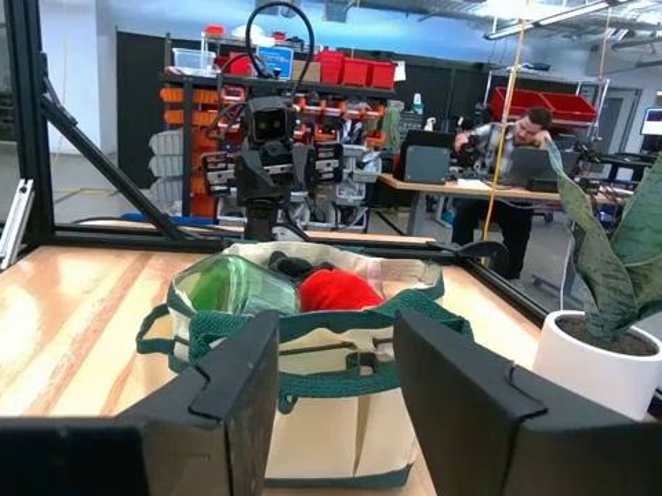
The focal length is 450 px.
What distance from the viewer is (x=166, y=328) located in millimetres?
276

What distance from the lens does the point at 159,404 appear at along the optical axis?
6.0 centimetres

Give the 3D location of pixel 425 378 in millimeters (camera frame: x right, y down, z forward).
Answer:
(18, 25, 88)

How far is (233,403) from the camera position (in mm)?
61

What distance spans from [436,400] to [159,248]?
2.347ft

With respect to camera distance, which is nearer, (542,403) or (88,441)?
(88,441)

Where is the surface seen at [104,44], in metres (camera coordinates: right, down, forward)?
(-2.365, -2.121, 4.462)

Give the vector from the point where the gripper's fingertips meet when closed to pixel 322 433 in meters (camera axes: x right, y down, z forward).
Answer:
(-0.007, 0.096, 0.168)

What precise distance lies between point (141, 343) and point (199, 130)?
2.576 meters

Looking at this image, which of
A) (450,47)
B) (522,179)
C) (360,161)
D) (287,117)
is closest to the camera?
(287,117)

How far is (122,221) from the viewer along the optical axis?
0.817 meters

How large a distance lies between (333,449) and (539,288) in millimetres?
3387

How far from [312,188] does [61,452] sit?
0.561 meters

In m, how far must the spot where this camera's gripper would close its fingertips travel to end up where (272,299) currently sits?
0.187

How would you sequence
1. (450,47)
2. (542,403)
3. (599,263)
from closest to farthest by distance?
(542,403)
(599,263)
(450,47)

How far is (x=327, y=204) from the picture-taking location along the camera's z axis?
97.71 inches

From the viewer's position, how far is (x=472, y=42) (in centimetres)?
490.1

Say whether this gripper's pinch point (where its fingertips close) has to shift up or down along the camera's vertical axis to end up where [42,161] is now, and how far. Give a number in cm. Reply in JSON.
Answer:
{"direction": "up", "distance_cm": 15.4}

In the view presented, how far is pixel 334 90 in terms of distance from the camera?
2.353 m

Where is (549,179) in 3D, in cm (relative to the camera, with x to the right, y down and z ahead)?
(122.4, -38.5, 263.3)

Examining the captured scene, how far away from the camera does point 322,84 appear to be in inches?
91.59

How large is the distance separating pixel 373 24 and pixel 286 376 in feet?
17.001

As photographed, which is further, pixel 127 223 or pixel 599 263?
pixel 127 223

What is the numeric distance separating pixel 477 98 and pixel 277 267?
4.963 metres

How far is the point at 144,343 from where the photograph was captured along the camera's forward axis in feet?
0.863

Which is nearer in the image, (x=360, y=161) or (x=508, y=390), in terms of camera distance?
(x=508, y=390)

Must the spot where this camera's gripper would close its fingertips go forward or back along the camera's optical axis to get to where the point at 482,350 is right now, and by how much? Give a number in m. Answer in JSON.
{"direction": "back", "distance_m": 0.027}
